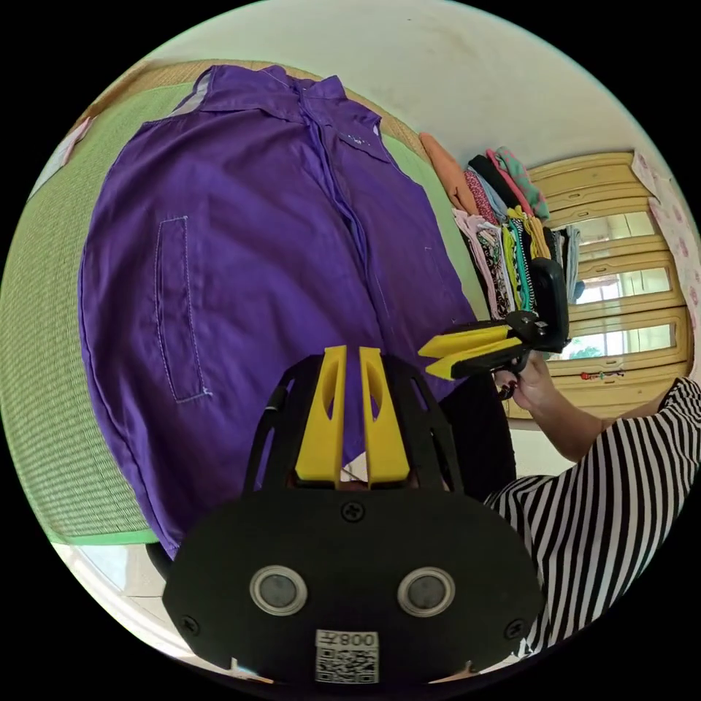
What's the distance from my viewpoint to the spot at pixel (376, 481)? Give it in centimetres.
6.1cm

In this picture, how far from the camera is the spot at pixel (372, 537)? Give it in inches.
1.6in

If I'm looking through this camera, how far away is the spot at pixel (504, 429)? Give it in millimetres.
465mm

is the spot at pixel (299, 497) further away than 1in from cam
Yep

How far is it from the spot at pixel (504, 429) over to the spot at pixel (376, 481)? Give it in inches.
23.7in

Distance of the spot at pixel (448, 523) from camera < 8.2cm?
Yep

